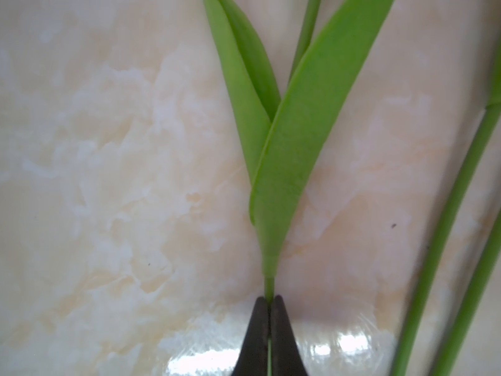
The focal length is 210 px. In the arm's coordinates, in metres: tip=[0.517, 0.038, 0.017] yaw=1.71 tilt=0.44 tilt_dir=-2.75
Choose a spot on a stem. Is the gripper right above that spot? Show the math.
Stem: pixel (493, 110)
Spot straight below the gripper: (266, 304)
Error right in the image ≈ 0.087 m
Error up in the image ≈ 0.079 m
Image right, in the arm's axes = (cos(yaw), sin(yaw)) = (cos(1.71), sin(1.71)) = (-0.139, 0.990)
Image up, in the arm's axes = (-sin(yaw), cos(yaw)) = (-0.990, -0.139)
Move = error right · image right + error up · image up = 0.087 · (-0.139, 0.990) + 0.079 · (-0.990, -0.139) = (-0.090, 0.075) m
Target = tip + move = (0.517, 0.038) + (-0.090, 0.075) = (0.427, 0.113) m
Length of the move = √((-0.090)² + 0.075²) = 0.117 m
Lined up (within 0.02 m)? 0.117 ≥ 0.02, so no
